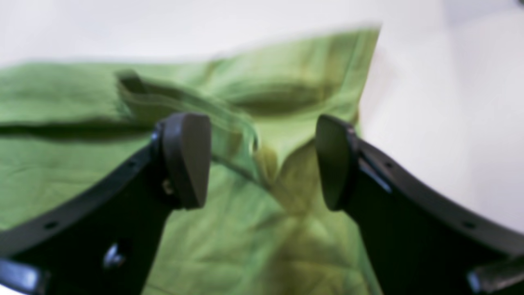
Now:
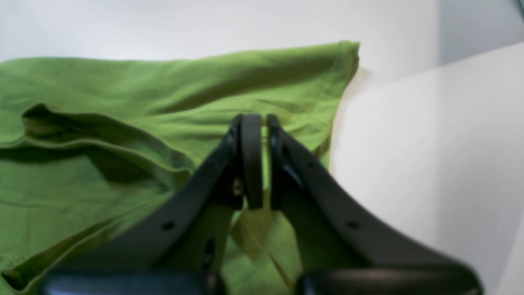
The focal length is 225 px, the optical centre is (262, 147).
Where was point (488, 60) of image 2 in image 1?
[492, 27]
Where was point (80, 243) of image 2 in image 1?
hidden
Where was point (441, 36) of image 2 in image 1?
[445, 12]
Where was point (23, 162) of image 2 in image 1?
[94, 133]
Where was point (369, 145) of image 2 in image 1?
[396, 101]
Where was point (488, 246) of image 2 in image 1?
out of view
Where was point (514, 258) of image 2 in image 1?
out of view
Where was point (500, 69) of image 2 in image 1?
[504, 33]
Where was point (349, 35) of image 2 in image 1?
[363, 18]
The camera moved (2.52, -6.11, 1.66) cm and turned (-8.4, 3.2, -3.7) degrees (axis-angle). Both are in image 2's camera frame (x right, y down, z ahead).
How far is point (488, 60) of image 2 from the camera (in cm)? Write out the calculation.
Same point in image 1: (492, 27)
Lens distortion: too large to triangulate
Depth ~ 20.3 cm
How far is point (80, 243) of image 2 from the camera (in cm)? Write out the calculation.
Same point in image 1: hidden, so can't triangulate
Depth ~ 15.7 cm
